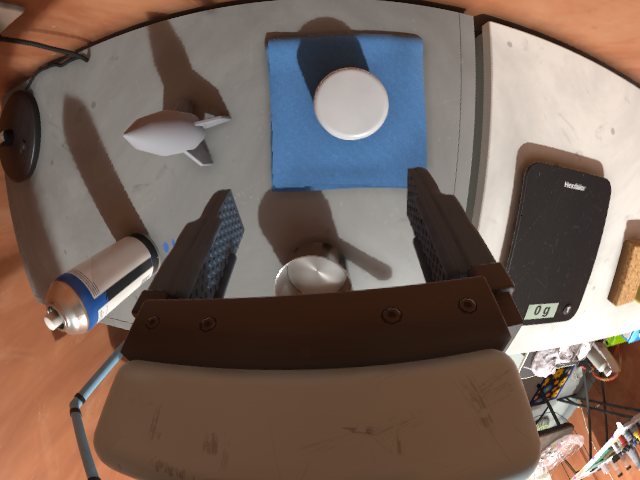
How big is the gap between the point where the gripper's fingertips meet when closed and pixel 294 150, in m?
0.157

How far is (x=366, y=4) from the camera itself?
23.4cm

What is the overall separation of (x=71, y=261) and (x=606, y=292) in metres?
0.913

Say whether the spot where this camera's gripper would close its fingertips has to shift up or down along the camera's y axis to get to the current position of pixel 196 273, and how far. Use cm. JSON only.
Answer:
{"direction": "down", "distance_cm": 3.3}

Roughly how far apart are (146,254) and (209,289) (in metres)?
0.267

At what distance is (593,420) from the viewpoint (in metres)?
1.157

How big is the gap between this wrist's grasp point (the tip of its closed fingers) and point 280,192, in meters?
0.167

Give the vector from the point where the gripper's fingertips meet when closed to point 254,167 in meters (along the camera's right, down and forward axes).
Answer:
(-0.071, -0.057, 0.151)

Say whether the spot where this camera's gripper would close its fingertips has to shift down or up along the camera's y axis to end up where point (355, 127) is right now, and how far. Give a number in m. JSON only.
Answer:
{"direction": "up", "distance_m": 0.073}

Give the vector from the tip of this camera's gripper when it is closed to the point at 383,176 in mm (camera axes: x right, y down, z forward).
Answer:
(65, -44, 138)

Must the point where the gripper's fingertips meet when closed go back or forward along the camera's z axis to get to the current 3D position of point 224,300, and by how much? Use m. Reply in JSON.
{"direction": "back", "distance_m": 0.081}

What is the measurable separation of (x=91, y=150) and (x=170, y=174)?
146 mm

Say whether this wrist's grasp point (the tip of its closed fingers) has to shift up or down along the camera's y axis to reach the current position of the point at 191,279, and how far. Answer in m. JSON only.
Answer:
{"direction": "down", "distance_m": 0.035}

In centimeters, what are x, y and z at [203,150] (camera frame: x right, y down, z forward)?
(-12.4, -9.6, 28.6)

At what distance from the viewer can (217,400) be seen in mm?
49

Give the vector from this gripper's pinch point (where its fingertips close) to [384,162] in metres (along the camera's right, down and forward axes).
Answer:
(0.066, -0.058, 0.135)

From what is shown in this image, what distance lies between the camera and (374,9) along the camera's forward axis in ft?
0.772

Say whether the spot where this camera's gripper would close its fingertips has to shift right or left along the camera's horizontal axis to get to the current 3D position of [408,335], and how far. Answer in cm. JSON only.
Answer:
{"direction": "right", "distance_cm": 1.8}

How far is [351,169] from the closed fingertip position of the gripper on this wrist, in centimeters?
15.2

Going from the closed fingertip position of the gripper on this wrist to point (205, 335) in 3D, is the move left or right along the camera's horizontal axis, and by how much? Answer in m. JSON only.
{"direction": "left", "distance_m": 0.027}
